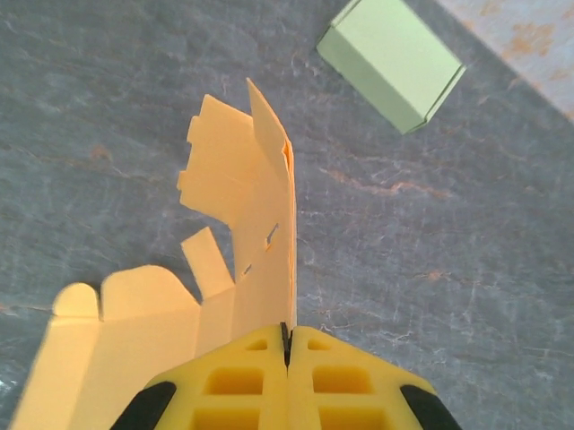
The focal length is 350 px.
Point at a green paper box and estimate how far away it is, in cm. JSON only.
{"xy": [378, 44], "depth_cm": 38.7}
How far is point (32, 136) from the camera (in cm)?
30.6
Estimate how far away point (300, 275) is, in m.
0.364
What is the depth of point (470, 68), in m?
0.486
